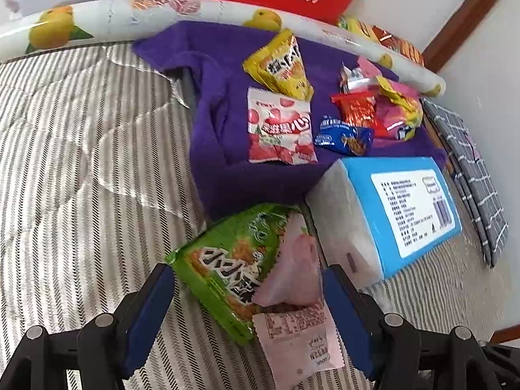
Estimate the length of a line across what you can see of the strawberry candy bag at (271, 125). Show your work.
Actual size ≈ 5.7 cm
Endpoints: (247, 126), (311, 125)
Apparent size = √((311 − 247)² + (126 − 125)²) = 64 px
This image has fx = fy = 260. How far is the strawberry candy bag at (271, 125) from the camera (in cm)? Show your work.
Depth = focal length × actual size / apparent size = 260 × 5.7 / 64 = 23.2 cm
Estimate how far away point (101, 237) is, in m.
0.150
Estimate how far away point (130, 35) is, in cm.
22.4
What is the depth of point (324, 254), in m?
0.198
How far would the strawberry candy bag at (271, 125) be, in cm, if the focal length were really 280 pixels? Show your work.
Depth = focal length × actual size / apparent size = 280 × 5.7 / 64 = 24.9 cm
